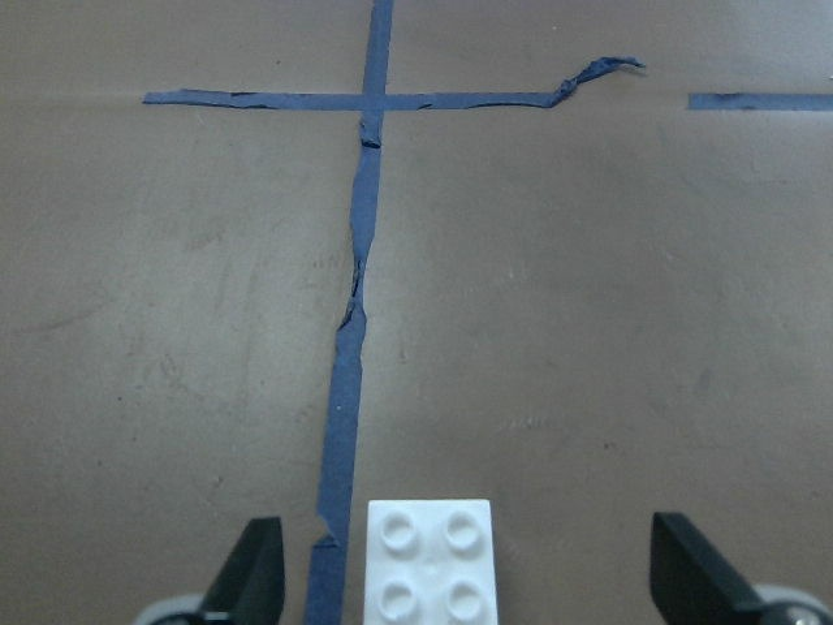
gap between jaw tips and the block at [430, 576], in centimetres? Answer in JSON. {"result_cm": 1.7}
